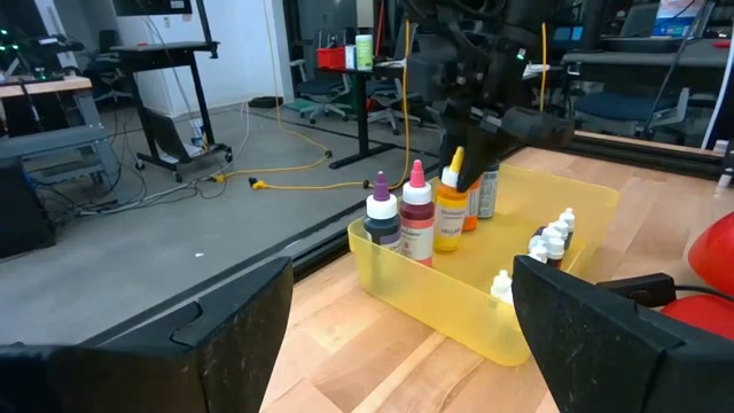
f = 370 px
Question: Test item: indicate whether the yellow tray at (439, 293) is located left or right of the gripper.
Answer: right

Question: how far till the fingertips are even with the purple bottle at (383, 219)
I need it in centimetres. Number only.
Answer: 21.7

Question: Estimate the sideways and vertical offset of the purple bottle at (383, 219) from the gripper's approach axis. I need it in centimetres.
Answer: right: 0.1; down: 6.7

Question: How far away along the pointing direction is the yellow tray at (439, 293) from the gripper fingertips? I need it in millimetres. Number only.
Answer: 164

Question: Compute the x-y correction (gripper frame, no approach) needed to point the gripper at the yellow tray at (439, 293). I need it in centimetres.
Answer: right: 4.6; down: 11.1

